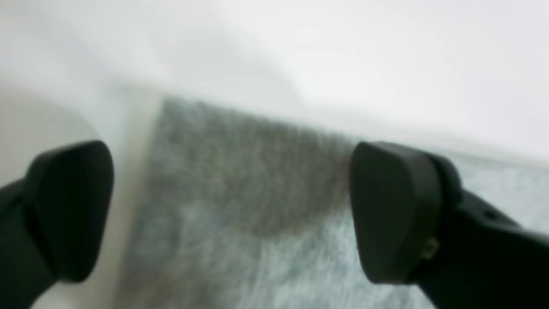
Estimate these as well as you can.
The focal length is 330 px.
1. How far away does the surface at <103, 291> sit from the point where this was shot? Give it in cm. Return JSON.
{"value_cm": 11.0}
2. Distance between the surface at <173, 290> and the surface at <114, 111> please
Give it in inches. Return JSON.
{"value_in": 2.8}
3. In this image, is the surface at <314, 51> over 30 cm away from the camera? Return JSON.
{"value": false}
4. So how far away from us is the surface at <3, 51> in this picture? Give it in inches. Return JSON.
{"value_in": 4.5}
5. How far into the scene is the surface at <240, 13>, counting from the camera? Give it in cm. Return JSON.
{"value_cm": 14.1}
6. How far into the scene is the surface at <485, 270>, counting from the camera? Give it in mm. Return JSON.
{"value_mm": 65}
